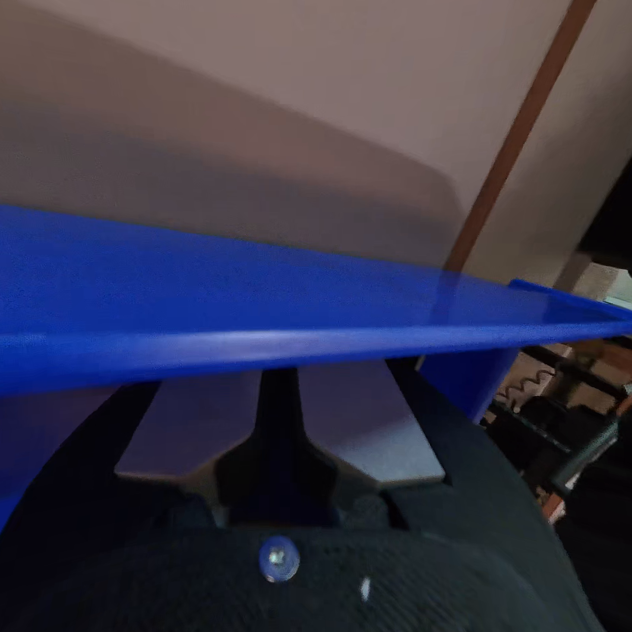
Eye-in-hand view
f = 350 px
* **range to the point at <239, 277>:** 72 millimeters
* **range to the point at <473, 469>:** 69 millimeters
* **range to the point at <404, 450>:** 71 millimeters
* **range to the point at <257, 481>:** 76 millimeters
